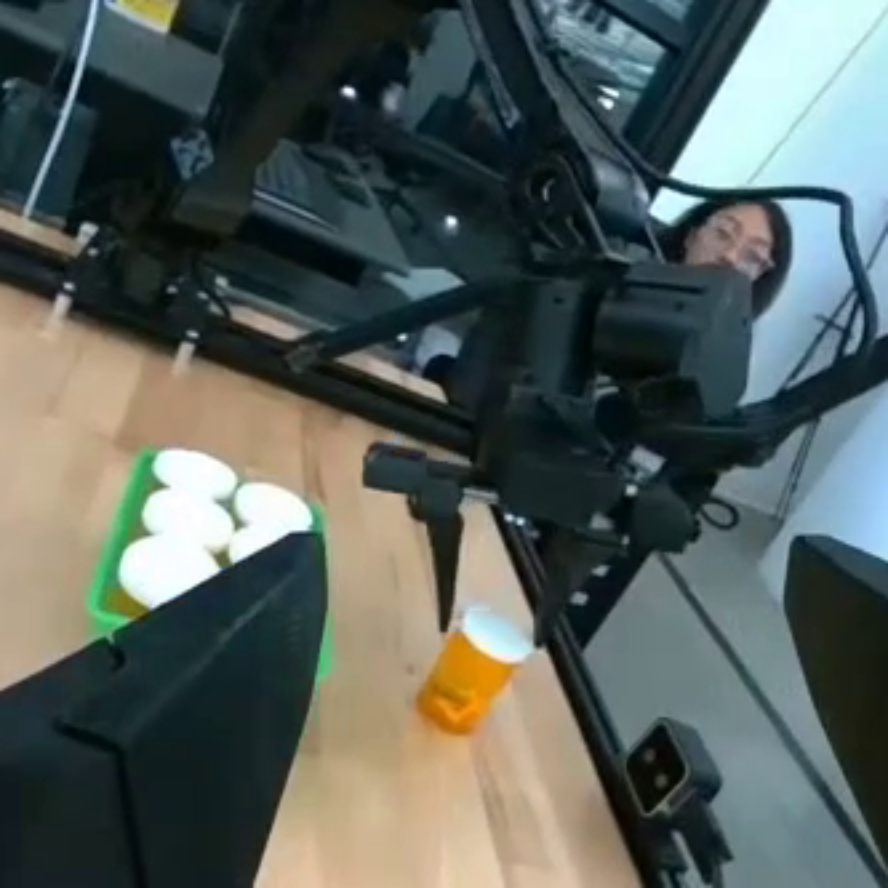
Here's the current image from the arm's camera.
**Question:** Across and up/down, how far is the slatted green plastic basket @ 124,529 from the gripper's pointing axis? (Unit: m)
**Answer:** To center the slatted green plastic basket @ 124,529 on the tool axis, the gripper moves 0.18 m left and 0.15 m down.

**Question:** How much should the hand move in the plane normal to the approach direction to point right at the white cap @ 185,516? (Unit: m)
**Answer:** In gripper coordinates, pointing the fingers straight at the white cap @ 185,516 calls for a shift of 0.15 m left and 0.14 m down.

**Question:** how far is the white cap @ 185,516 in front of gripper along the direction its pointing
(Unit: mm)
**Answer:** Close to 295 mm.

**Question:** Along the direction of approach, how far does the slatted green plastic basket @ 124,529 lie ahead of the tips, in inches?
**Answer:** 11 in ahead.

